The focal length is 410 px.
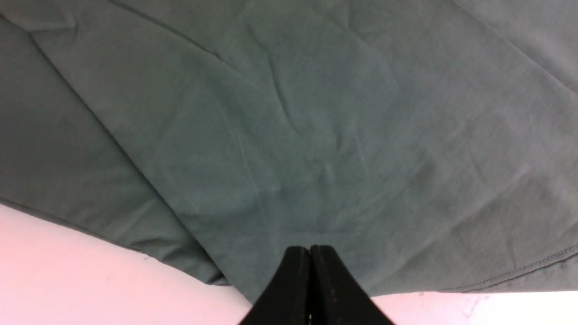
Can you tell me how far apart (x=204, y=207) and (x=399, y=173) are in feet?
0.363

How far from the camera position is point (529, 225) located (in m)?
0.240

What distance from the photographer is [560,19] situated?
9.41 inches

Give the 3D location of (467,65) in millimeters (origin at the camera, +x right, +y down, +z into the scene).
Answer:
(96, -59, 232)

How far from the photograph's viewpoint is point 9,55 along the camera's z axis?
221mm

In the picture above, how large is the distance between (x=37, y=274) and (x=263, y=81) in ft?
0.530

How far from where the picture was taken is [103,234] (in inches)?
8.83

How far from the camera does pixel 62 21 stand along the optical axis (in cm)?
22.2

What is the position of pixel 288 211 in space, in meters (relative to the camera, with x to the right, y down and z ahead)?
(-0.005, 0.023, 0.229)

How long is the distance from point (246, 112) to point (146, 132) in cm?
5.5

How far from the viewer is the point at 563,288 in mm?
244

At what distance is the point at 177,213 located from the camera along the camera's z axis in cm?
22.4

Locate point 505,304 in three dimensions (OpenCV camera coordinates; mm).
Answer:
(124, 80, 245)

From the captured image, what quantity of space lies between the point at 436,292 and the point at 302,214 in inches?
3.66

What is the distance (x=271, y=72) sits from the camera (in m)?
0.226

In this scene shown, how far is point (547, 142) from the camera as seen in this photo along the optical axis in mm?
240

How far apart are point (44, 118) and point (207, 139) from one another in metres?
0.088

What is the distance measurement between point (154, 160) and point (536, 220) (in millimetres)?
221
